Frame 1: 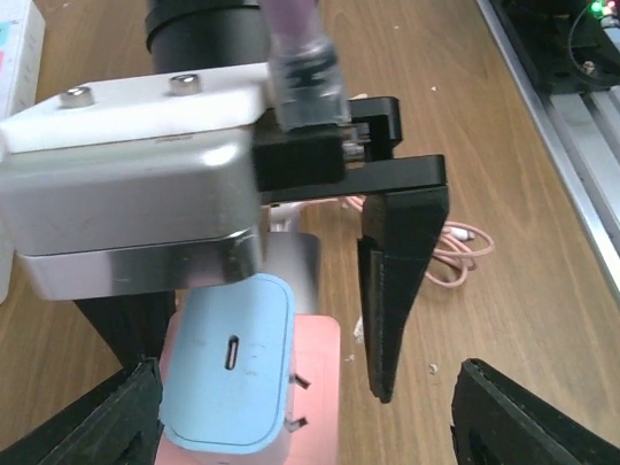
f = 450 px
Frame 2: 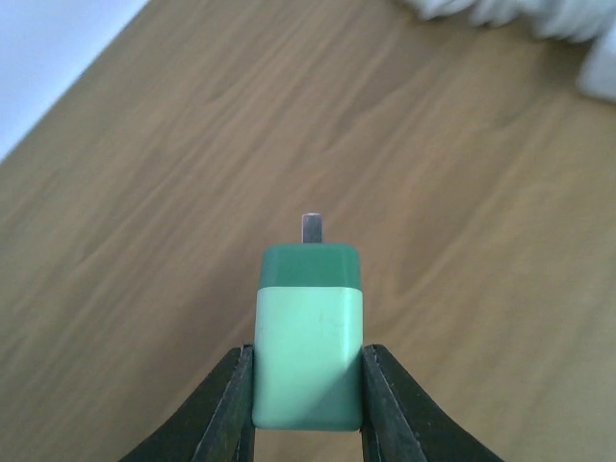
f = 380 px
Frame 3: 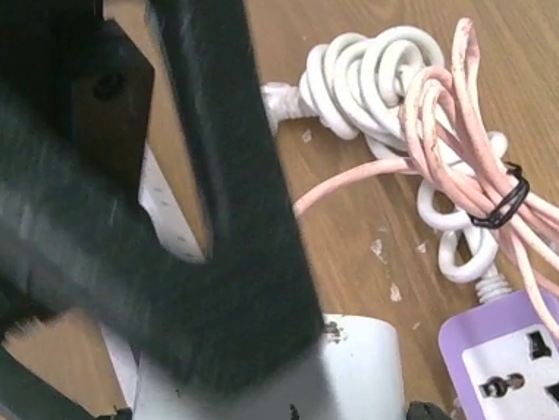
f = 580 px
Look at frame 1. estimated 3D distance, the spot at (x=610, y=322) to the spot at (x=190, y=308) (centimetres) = 22.7
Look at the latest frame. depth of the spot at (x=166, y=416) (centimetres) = 8.0
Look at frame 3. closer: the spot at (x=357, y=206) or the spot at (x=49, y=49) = spot at (x=49, y=49)
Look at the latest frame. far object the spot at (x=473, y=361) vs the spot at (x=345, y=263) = spot at (x=345, y=263)
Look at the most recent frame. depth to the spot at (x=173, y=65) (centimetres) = 7.5
